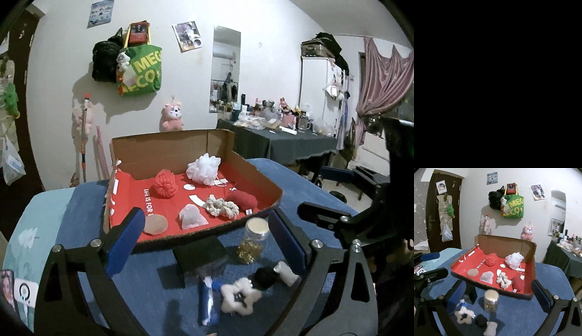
> At what distance from the camera does the cluttered dark table at pixel (284,145) appear, in inches? Return JSON.
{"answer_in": 37.8}
> Could you tell me how far apart the pale folded cloth at pixel (192,219) and the cluttered dark table at pixel (284,145) really are, in inches? Return JSON.
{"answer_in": 35.1}
> In this picture, how far from the camera is the cardboard box at pixel (166,152), in inches? Return JSON.
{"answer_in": 17.8}
